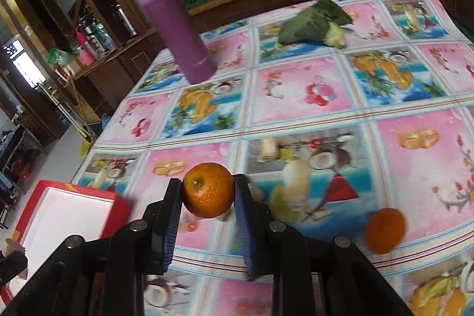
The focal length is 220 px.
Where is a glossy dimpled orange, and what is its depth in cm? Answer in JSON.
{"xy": [207, 194], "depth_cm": 11.1}
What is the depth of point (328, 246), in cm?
6.8
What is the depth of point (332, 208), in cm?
14.9
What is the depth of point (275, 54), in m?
0.35
